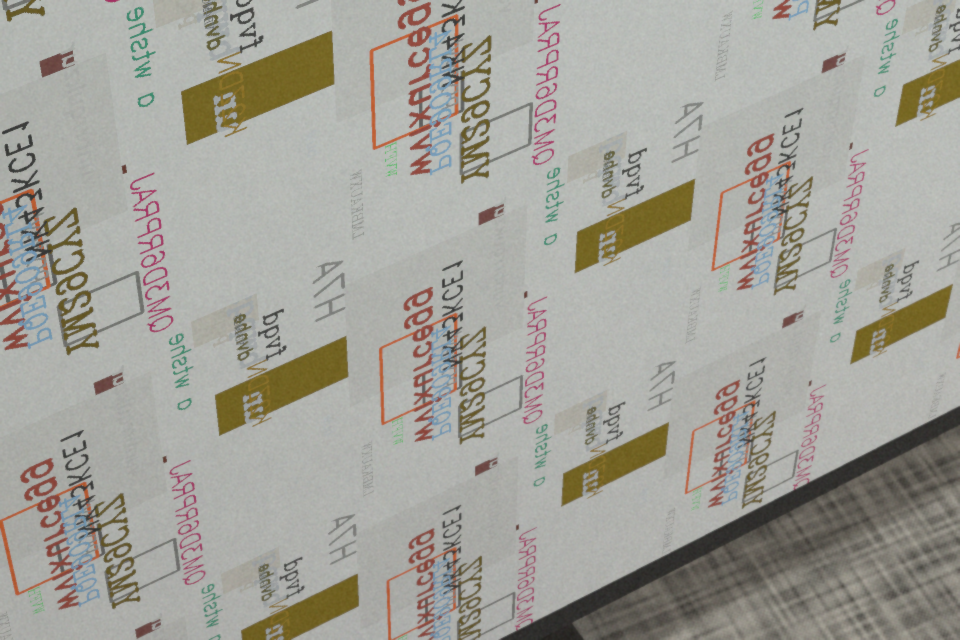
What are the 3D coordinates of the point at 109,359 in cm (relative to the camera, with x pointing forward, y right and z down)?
(50.6, -7.2, 0.8)

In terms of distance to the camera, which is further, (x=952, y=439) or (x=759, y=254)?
(x=952, y=439)

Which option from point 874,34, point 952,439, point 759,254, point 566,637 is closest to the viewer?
point 874,34

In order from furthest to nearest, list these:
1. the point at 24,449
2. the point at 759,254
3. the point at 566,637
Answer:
the point at 566,637, the point at 759,254, the point at 24,449

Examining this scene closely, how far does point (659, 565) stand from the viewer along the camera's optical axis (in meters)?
0.690

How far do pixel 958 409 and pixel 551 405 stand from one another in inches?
6.50

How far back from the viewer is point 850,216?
0.619m

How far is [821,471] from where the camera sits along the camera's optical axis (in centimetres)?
70.2

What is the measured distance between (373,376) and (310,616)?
81 mm

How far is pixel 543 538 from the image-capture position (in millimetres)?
646

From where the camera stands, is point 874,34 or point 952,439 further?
point 952,439

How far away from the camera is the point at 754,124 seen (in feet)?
1.870

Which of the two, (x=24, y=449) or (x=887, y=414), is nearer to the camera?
(x=24, y=449)

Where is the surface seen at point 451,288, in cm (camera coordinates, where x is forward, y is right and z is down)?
(55.1, -0.6, -0.7)

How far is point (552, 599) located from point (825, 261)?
11.6 centimetres

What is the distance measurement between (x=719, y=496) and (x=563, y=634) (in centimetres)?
14.6

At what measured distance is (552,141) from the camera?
0.534 m

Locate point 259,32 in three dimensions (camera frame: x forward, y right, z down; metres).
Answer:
(0.465, -0.039, -0.051)

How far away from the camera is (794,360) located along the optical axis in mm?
652

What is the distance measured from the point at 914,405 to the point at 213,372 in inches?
9.75

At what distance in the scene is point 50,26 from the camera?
0.437m

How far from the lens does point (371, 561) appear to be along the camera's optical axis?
610 mm
